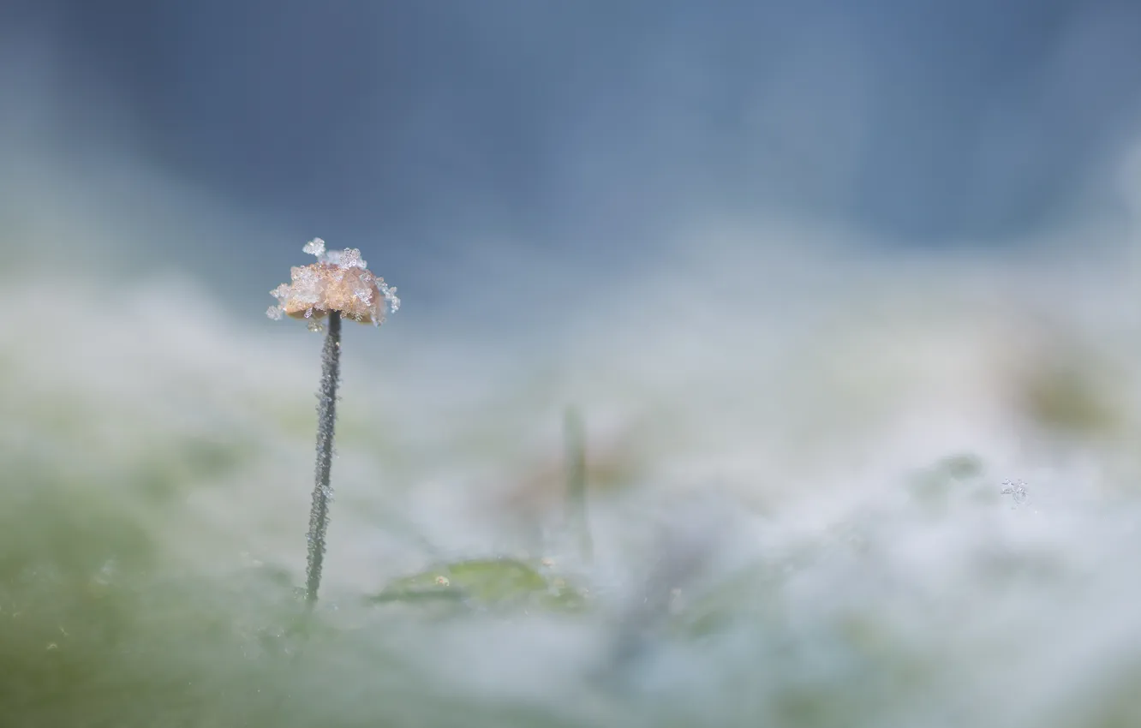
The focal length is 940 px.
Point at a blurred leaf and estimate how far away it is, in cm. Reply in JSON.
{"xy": [484, 586], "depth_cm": 7.0}
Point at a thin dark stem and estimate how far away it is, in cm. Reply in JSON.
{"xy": [323, 456], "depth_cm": 6.4}
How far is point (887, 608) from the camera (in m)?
0.057
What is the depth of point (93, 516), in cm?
5.6
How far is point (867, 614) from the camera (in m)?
0.056
